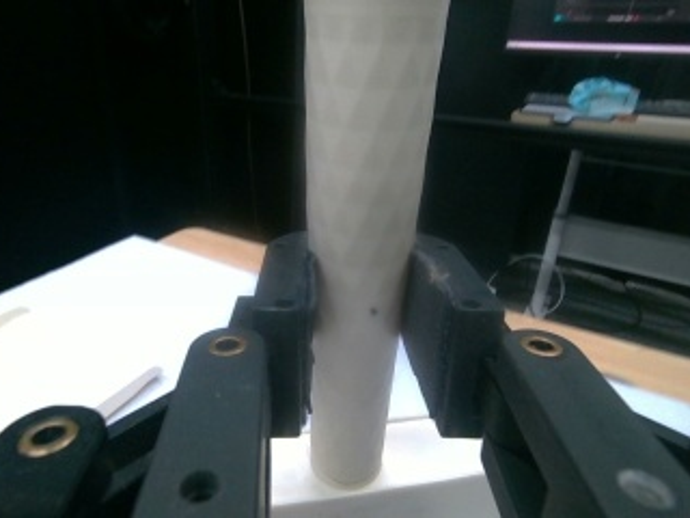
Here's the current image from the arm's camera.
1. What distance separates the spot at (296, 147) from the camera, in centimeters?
The spot at (296, 147) has a depth from the camera of 140.7 cm.
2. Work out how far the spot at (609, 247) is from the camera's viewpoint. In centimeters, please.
The depth of the spot at (609, 247) is 154.5 cm.
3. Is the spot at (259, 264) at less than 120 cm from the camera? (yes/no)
yes
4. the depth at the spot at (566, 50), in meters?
From the viewpoint of this photo, the spot at (566, 50) is 1.370 m away.
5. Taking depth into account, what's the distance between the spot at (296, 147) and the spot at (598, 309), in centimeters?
As the crow flies, the spot at (296, 147) to the spot at (598, 309) is 126.0 cm.
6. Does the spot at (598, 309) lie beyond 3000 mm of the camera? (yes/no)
no
